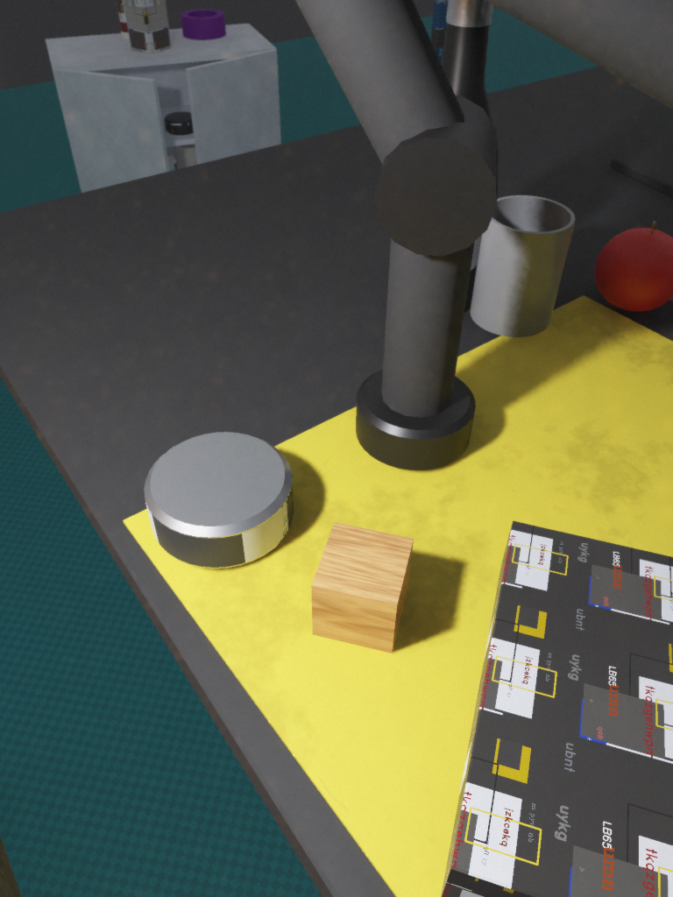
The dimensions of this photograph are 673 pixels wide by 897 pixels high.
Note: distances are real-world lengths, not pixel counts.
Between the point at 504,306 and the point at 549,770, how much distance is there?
0.373 m

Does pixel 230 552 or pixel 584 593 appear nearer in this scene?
pixel 584 593

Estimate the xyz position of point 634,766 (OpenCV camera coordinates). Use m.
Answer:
(0.119, 0.127, 0.289)

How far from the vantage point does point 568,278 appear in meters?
0.659

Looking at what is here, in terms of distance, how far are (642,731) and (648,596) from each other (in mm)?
72

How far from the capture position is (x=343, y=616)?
35.9 centimetres

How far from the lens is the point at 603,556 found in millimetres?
368

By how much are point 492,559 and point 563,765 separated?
5.58 inches

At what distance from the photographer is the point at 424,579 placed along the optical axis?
405 mm

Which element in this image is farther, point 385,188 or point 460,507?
point 460,507

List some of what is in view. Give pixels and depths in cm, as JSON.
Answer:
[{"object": "block", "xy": [361, 587], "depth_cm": 34.9}]

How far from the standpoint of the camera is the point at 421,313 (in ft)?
1.326

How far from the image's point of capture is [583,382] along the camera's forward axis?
1.773ft

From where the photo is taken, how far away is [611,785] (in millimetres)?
283

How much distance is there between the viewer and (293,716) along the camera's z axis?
34.5 cm

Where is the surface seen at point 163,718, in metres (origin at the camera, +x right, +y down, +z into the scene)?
(-0.321, 0.501, 1.335)

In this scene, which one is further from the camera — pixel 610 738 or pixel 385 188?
pixel 385 188

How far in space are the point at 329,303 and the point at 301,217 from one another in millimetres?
171
